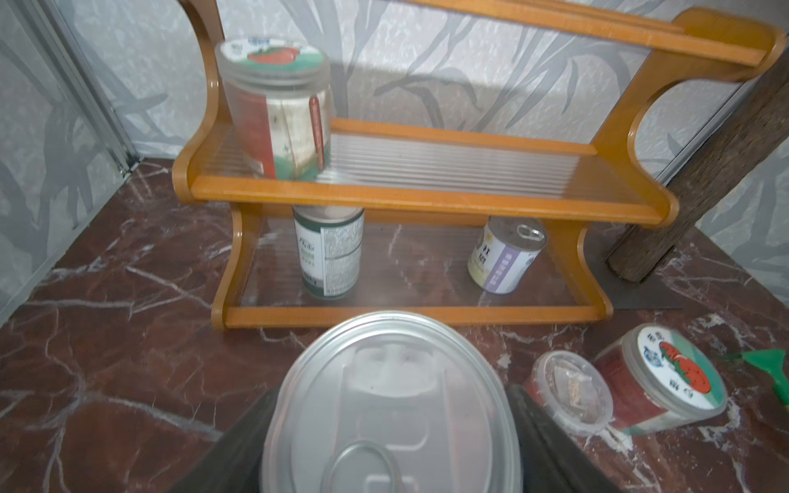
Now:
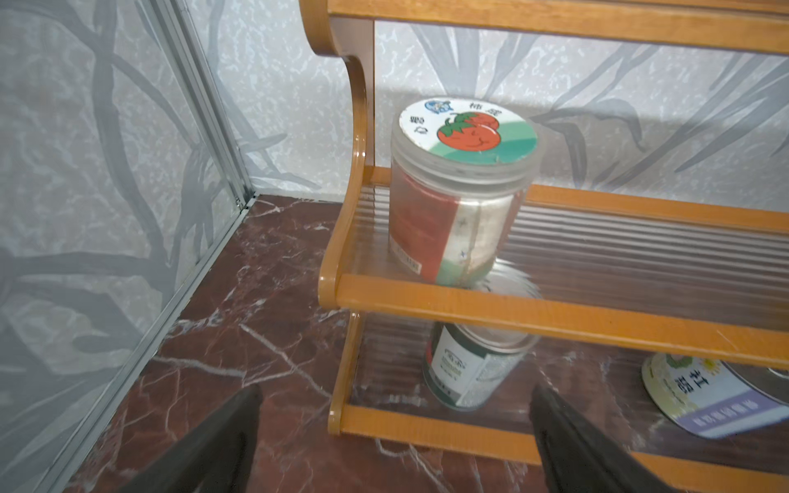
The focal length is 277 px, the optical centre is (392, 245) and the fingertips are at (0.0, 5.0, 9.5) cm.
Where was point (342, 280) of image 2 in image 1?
[196, 179]
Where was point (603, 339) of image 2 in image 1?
[390, 204]
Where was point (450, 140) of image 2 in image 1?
[255, 58]
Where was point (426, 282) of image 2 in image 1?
[268, 178]
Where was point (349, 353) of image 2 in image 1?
[231, 268]
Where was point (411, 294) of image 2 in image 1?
[254, 185]
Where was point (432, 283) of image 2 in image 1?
[273, 178]
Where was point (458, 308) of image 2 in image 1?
[290, 191]
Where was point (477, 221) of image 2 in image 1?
[284, 117]
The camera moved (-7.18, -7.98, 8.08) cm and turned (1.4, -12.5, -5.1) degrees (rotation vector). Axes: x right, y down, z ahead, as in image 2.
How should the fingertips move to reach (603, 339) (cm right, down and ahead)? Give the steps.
Match in image 1: (390, 204)
Lens distortion: small
Corrected for the turn = (390, 204) rotated by (-1.4, 12.5, 5.1) degrees = (455, 213)
Parallax in x = 455 - 603 = -148 px
Pixels from centre = 455 - 392 = 63 px
Depth = (focal length * move right - pixels from centre * move ahead) / parallax = (277 * (-7.18) - 63 * 8.08) / (-148) = (-1988.86 - 509.04) / (-148) = -2497.9 / (-148) = 16.9 cm
Right of the camera ≈ 12.9 cm
Down from the camera ≈ 5.4 cm
Offset = (right, down, depth) - fingertips = (12.9, 5.4, 16.9) - (0.0, 5.0, 9.5) = (12.9, 0.4, 7.4) cm
Would the fingertips close on that exact spot? no
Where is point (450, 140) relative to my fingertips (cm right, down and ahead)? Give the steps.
Match in image 1: (255, 58)
Lens distortion: small
Corrected for the turn = (255, 58) rotated by (-1.4, 12.5, 5.1) degrees = (340, 73)
Parallax in x = 340 - 450 = -110 px
Pixels from centre = 340 - 392 = -52 px
Depth = (focal length * move right - pixels from centre * move ahead) / parallax = (277 * (-7.18) - (-52) * 8.08) / (-110) = (-1988.86 - (-420.16)) / (-110) = -1568.7 / (-110) = 14.3 cm
Right of the camera ≈ 3.0 cm
Down from the camera ≈ -5.1 cm
Offset = (right, down, depth) - fingertips = (3.0, -5.1, 14.3) - (0.0, 5.0, 9.5) = (3.0, -10.1, 4.8) cm
Would the fingertips close on that exact spot? no
